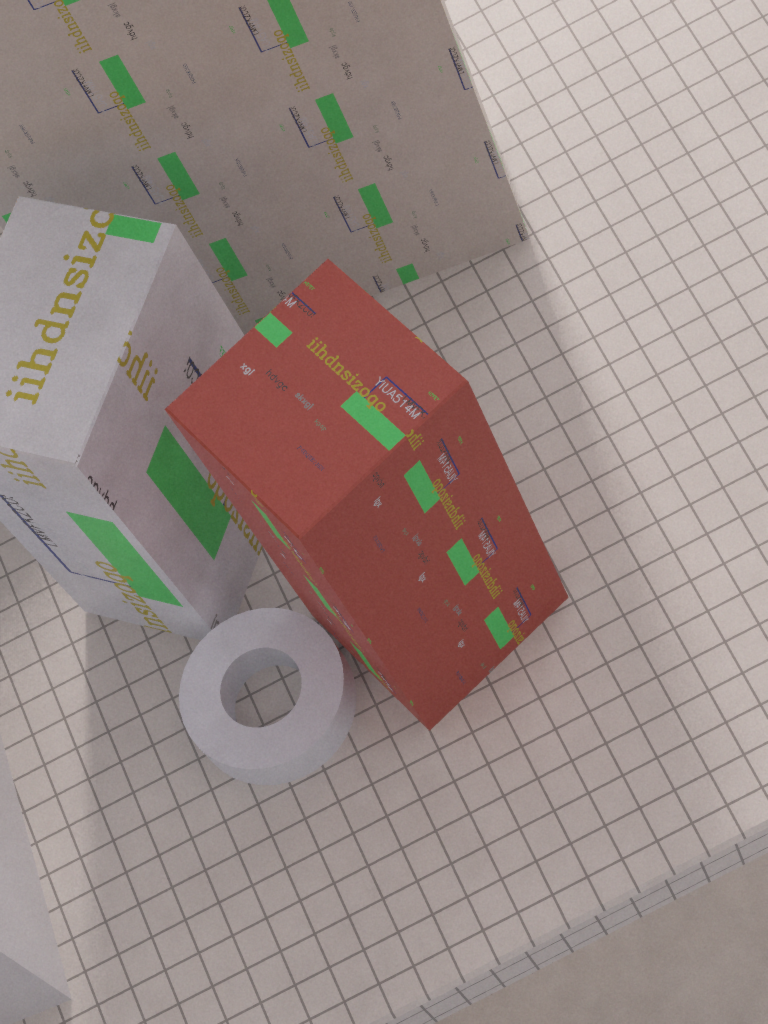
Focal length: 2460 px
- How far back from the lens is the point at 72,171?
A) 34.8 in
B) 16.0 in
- A
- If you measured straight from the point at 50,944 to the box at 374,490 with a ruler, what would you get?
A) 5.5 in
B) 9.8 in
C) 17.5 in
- B
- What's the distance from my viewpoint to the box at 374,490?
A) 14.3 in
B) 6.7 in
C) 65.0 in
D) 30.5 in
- D
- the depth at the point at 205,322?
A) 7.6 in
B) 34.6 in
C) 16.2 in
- B
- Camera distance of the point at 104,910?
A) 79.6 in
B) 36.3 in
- B
